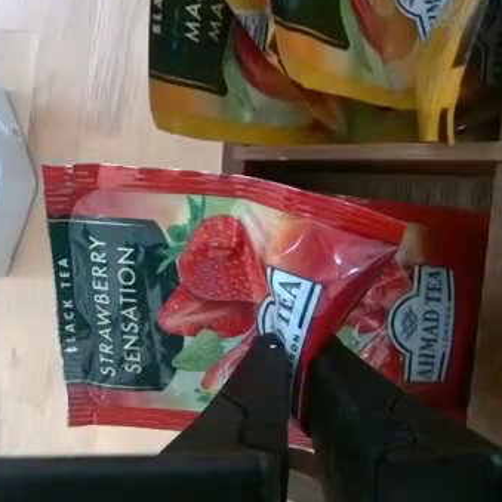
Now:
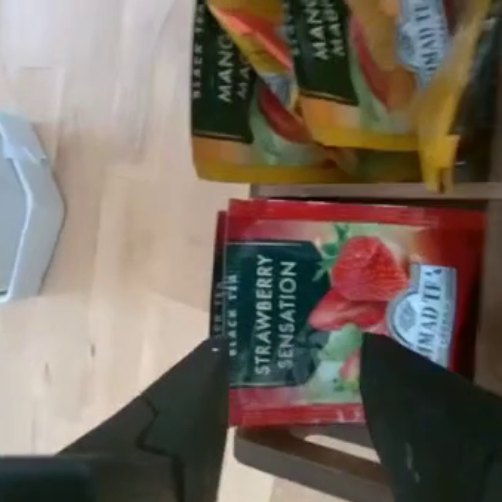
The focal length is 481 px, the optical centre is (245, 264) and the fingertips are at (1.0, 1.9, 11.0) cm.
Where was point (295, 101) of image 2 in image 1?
[271, 36]
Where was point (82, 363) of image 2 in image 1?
[49, 350]
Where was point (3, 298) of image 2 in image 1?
out of view
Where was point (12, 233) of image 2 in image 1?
out of view
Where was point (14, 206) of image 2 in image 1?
out of view
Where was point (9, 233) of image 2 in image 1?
out of view
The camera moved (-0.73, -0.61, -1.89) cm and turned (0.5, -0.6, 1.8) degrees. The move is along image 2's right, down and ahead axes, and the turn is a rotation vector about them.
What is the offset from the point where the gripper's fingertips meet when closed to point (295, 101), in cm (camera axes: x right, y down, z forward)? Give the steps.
In image 1: (271, 36)
Lens distortion: small
With the camera's turn undone = (271, 36) rotated by (-0.5, 0.6, -1.8) degrees = (269, 40)
Parallax in y = 40 - 101 = -61 px
Pixels from centre = 40 - 264 = -224 px
Depth = (focal length * move down - pixels from centre * move ahead) / parallax = (481 * (-0.61) - (-224) * (-1.89)) / (-61) = (-293.41 - 423.36) / (-61) = -716.77 / (-61) = 11.8 cm
Right of the camera = (x - centre x) * depth / focal length = (295 - 245) * 11.8 / 481 = 1.2 cm
Down from the camera = (y - centre y) * depth / focal length = (101 - 264) * 11.8 / 481 = -4.0 cm
From the fingertips = (right, down, depth) - fingertips = (1.2, -4.0, 11.8) - (1.0, 1.9, 11.0) = (0.2, -5.9, 0.8) cm
Between the fingers? no
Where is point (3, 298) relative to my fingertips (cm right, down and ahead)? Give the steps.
In image 1: out of view, so can't triangulate
Depth by eye: about 29.2 cm
Right of the camera = (x - centre x) * depth / focal length = (3 - 245) * 29.2 / 481 = -14.7 cm
Down from the camera = (y - centre y) * depth / focal length = (298 - 264) * 29.2 / 481 = 2.1 cm
From the fingertips = (right, down, depth) - fingertips = (-14.7, 2.1, 29.2) - (1.0, 1.9, 11.0) = (-15.7, 0.2, 18.2) cm
Between the fingers? no
